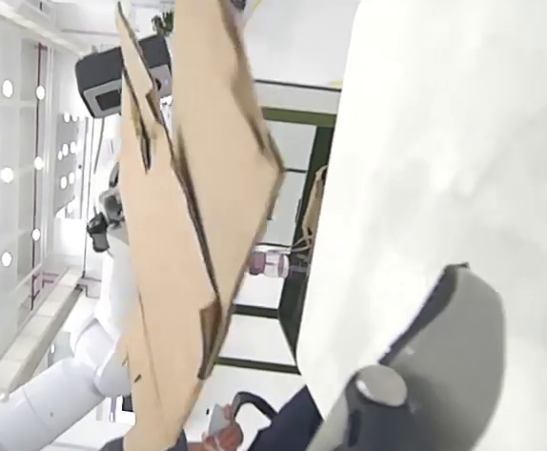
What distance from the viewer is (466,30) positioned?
0.452 m

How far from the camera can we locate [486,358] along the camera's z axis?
8.8 cm

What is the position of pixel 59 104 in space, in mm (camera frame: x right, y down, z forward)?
(-3597, -2113, 7209)

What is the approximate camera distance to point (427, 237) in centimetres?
47.6

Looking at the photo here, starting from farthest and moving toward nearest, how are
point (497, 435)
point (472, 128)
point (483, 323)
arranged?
point (472, 128)
point (497, 435)
point (483, 323)

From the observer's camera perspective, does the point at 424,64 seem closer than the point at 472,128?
No

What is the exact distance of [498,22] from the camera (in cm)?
41.0

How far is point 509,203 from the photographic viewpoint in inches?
14.89

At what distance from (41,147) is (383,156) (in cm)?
787.4

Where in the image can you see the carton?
[194, 184]

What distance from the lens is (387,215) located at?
1.840 ft

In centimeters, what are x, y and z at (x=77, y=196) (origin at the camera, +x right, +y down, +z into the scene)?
(-330.7, -53.4, 725.9)

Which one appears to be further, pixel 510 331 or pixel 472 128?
pixel 472 128

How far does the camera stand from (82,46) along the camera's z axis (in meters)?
7.480

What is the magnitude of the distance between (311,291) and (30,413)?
0.479m

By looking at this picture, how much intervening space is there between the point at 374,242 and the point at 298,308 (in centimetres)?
72.6

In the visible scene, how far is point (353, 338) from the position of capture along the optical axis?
2.014 ft

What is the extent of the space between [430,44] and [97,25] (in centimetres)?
808.1
